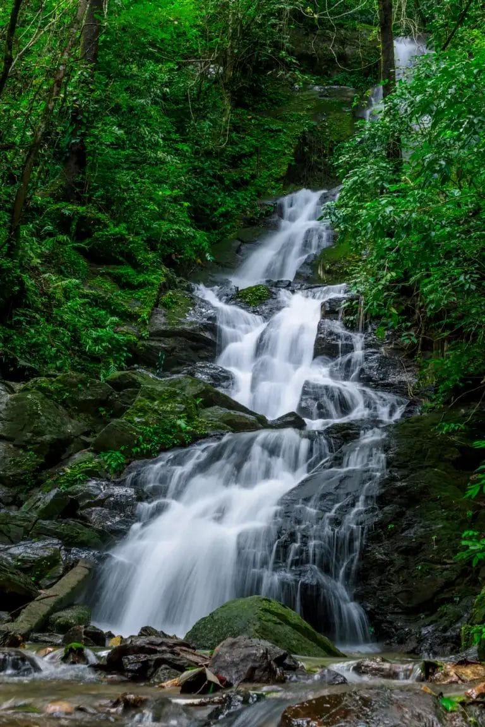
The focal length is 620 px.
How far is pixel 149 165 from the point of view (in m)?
15.8

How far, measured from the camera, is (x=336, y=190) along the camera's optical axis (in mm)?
20578

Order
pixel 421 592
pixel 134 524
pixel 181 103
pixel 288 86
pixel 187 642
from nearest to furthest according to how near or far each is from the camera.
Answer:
1. pixel 187 642
2. pixel 421 592
3. pixel 134 524
4. pixel 181 103
5. pixel 288 86

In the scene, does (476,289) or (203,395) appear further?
(203,395)

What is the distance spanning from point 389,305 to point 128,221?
8622 mm

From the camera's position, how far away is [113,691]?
3.63 m

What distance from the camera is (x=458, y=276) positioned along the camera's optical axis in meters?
6.98

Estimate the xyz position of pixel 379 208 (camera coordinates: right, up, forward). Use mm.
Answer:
(1464, 1652, 6625)

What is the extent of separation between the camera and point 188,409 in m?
10.2

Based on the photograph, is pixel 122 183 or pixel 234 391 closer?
pixel 234 391

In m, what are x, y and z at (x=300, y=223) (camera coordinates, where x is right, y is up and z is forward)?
(1.81, 4.40, 19.48)

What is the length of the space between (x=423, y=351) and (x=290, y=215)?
31.0ft

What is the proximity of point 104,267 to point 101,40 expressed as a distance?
645 cm

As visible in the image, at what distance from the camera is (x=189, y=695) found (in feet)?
11.2

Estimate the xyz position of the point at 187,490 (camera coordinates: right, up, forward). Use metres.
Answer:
(-0.76, -1.75, 8.53)

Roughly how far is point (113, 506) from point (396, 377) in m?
6.09

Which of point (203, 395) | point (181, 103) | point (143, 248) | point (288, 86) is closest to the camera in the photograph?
point (203, 395)

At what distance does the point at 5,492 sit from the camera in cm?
795

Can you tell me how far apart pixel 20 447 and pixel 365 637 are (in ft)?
16.5

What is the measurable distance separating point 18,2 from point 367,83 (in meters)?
22.5

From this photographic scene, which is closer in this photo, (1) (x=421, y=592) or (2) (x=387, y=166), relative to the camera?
(1) (x=421, y=592)

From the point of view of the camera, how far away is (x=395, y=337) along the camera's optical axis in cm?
1274

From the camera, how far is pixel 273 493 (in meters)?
8.25
